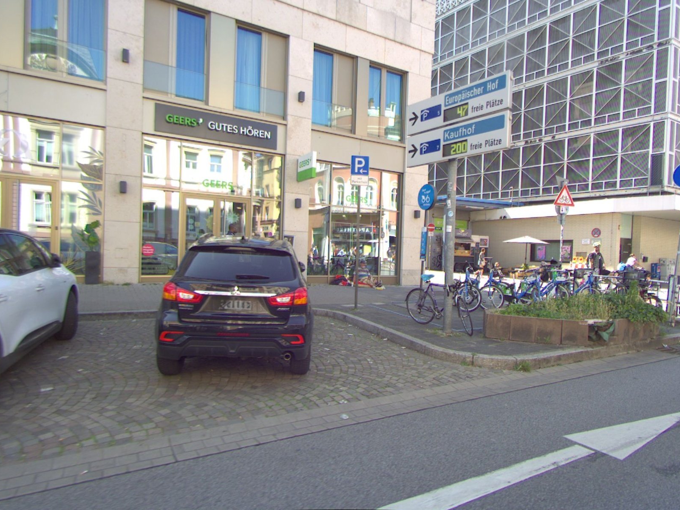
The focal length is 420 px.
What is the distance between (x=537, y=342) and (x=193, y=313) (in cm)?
539

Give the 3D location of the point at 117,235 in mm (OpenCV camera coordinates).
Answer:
(-5893, -508, 11174)

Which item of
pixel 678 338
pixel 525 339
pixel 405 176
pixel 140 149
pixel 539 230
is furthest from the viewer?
pixel 539 230

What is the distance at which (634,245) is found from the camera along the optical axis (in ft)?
83.3

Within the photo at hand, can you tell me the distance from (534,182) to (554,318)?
27.3 metres

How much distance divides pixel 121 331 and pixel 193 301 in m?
3.10

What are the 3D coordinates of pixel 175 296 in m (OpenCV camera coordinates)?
(-1.76, 0.42, 4.50)

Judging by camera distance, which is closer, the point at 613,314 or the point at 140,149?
the point at 613,314

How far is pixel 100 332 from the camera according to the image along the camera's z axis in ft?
21.6

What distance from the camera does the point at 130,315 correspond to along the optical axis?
787 cm

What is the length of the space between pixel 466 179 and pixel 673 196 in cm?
1565

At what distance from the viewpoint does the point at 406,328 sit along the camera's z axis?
737 cm

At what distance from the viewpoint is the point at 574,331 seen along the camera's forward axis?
6809 millimetres

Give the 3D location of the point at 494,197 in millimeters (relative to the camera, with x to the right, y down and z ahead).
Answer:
(11441, -4053, 30847)

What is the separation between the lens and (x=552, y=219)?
89.5 feet

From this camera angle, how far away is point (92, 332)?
6.54 meters

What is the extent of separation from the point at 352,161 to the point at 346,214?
34607 mm

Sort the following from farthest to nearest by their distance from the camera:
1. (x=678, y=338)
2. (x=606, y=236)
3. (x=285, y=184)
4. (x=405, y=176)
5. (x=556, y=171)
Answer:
1. (x=556, y=171)
2. (x=606, y=236)
3. (x=405, y=176)
4. (x=285, y=184)
5. (x=678, y=338)

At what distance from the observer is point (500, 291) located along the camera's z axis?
1037 cm

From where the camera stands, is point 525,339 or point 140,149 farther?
point 140,149

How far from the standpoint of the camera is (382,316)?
835 centimetres

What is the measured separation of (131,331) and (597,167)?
3024 centimetres

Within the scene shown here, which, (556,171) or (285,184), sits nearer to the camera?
(285,184)
